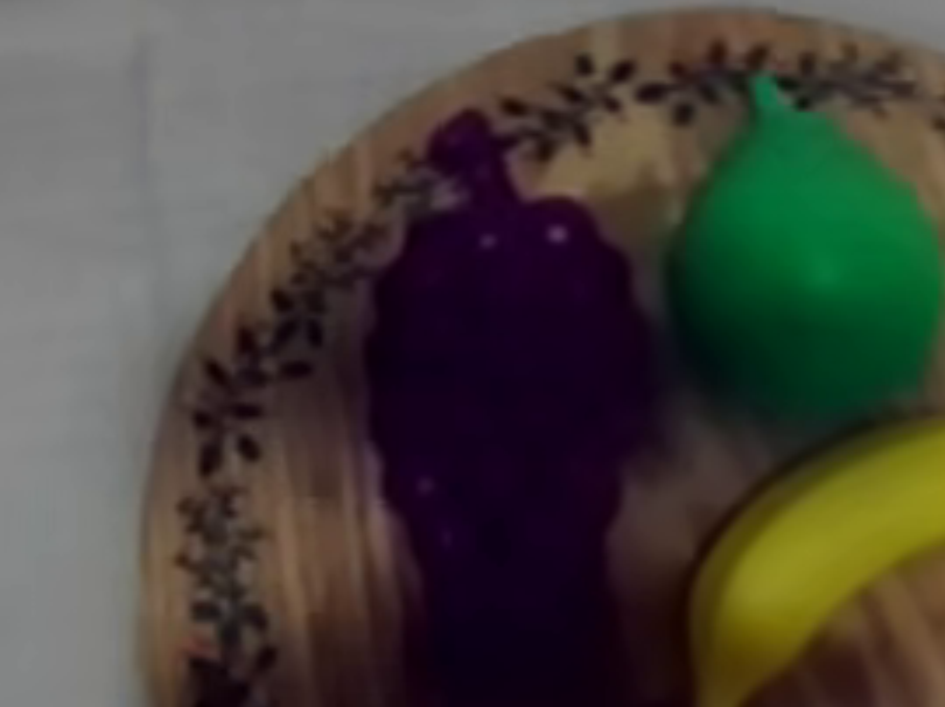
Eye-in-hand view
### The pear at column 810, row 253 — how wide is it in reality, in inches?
2.5 in.

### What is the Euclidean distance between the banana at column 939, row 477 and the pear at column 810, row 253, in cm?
6.0 cm.

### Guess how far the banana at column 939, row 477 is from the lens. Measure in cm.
30.7 cm.

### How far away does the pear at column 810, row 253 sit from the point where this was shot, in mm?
292 mm.

